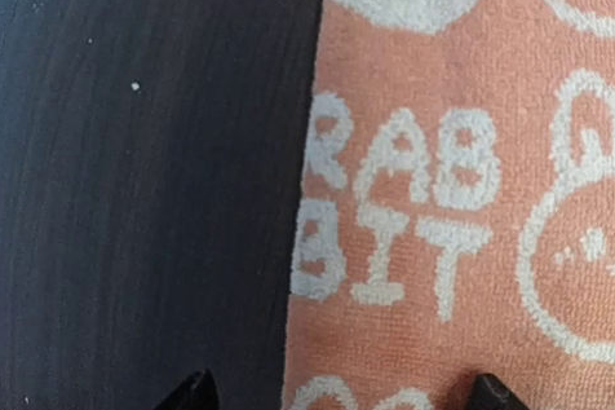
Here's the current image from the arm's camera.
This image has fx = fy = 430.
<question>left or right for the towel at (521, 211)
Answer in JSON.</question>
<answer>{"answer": "right"}</answer>
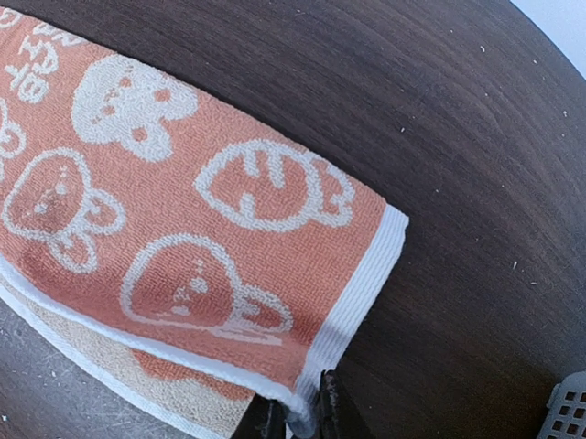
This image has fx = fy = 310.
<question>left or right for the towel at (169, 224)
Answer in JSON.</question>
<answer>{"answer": "left"}</answer>
